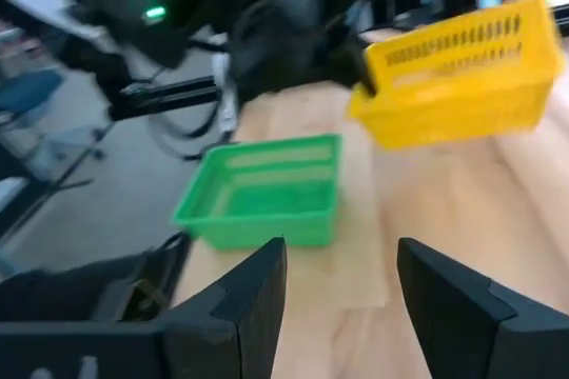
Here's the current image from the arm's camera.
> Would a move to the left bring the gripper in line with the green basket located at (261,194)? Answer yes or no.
yes
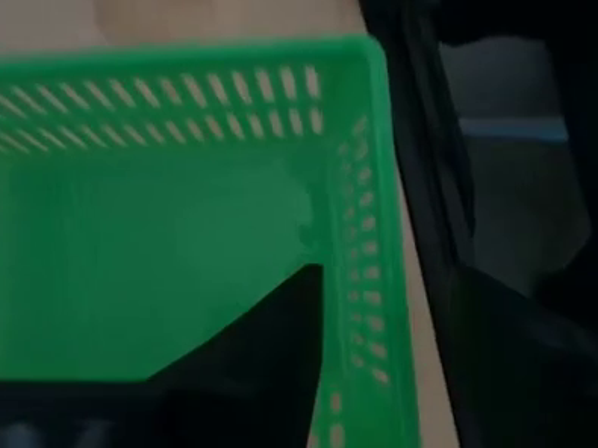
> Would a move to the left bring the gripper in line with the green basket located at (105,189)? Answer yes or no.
yes
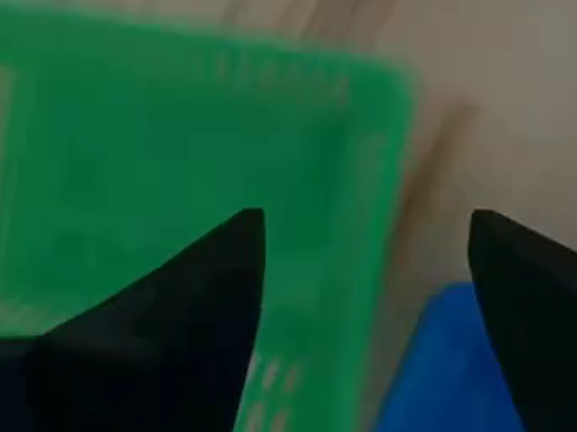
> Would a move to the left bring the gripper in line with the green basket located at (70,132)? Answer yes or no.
yes
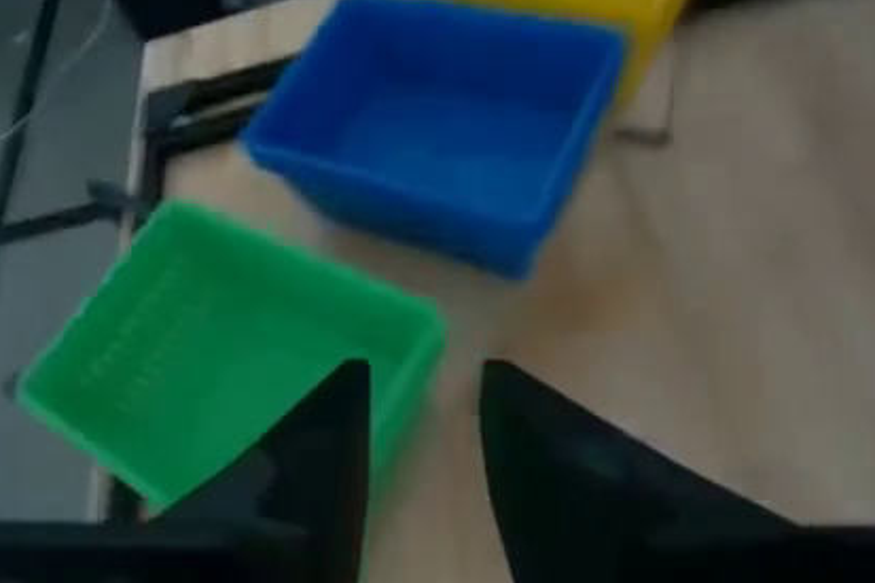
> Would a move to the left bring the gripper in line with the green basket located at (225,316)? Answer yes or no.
yes
